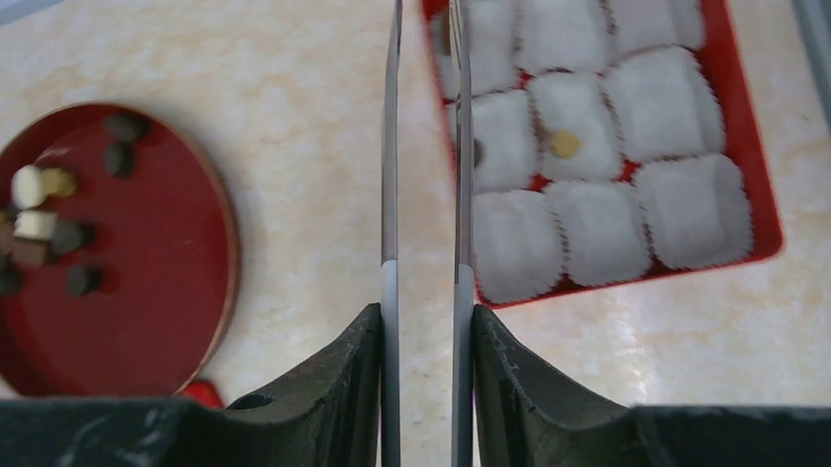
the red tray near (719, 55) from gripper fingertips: 29.9 cm
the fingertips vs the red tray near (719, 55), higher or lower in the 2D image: Lower
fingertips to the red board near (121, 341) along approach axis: 13.4 cm
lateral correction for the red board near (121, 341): Left
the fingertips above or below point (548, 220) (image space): Below
